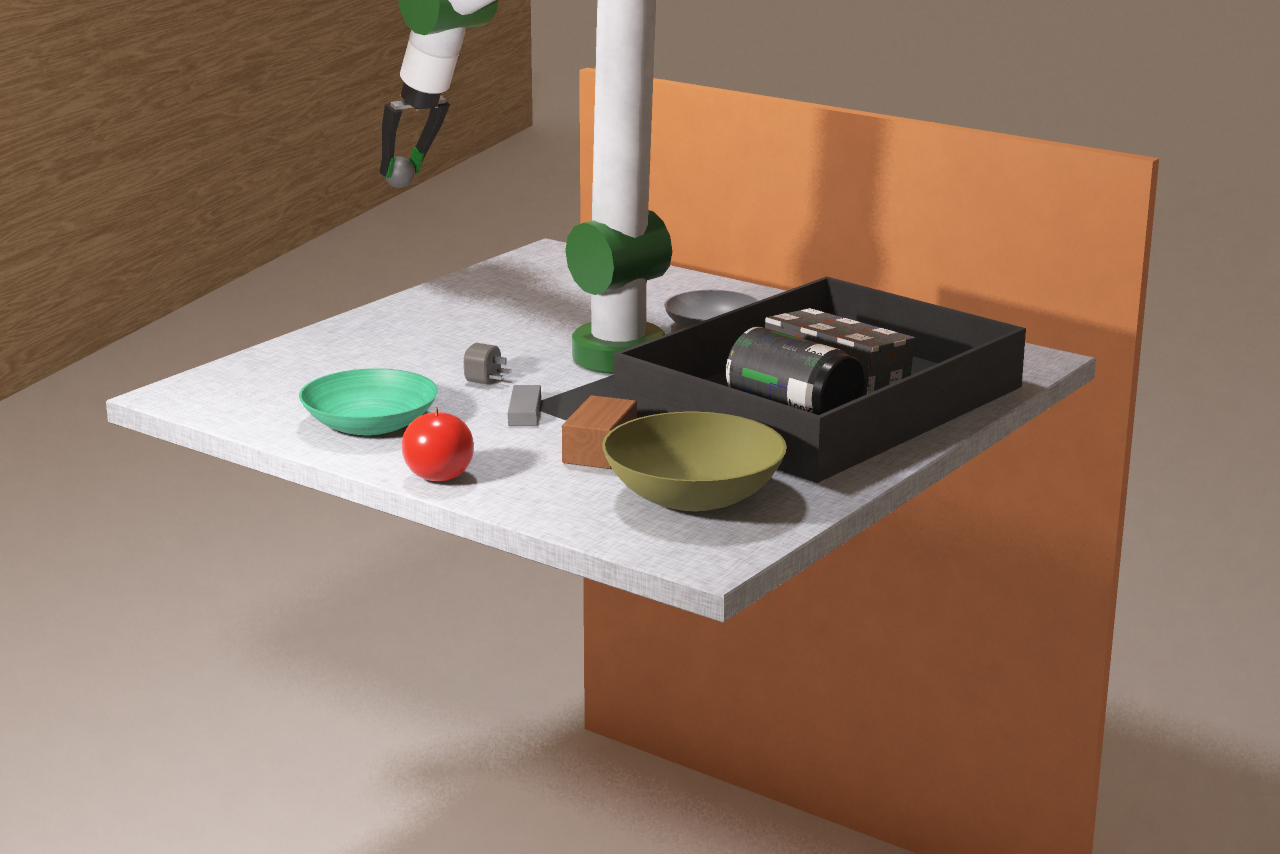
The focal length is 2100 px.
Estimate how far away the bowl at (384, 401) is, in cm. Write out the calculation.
Physical size ≈ 15.0 cm
Endpoints: (301, 401), (432, 401)
Size in pixels = 432 − 301 = 131 px
Distance = focal length × physical size / size in pixels = 2100 × 15.0 / 131 = 240.5 cm
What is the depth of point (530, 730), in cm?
350.9
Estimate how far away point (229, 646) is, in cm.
378.6
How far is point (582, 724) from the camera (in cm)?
352.8
